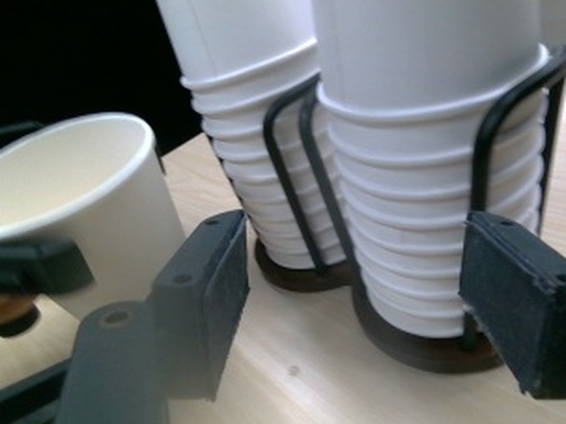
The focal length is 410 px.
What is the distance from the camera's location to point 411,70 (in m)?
0.12

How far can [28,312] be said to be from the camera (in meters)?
0.25

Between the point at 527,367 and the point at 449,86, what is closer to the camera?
the point at 527,367

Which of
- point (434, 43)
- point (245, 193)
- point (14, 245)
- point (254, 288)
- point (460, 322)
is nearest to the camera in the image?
point (434, 43)

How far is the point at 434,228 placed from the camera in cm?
15.1

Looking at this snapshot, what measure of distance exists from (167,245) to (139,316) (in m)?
0.13

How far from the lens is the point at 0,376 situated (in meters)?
0.31

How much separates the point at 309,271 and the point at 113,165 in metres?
0.13

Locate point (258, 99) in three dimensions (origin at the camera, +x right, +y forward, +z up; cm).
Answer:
(-1.1, 20.0, 5.5)

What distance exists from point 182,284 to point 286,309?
198 mm

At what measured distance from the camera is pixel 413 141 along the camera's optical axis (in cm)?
13.6

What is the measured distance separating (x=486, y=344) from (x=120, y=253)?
169mm

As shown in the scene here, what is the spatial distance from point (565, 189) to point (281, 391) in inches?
8.93

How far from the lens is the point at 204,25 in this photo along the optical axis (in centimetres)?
19.0

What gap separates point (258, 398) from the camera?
0.22 metres

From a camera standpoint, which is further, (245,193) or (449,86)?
(245,193)

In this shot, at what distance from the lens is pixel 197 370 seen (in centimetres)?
7.3

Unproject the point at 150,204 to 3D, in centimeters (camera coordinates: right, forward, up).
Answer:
(-5.7, 18.4, 0.3)

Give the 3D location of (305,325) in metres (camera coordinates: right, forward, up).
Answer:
(0.014, 0.245, -0.069)

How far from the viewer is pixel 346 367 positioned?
0.21 metres

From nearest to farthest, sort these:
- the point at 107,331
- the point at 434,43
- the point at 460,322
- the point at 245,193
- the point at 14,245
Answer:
the point at 107,331, the point at 434,43, the point at 14,245, the point at 460,322, the point at 245,193

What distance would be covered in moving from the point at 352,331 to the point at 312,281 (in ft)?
0.14

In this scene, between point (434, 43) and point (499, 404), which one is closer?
point (434, 43)
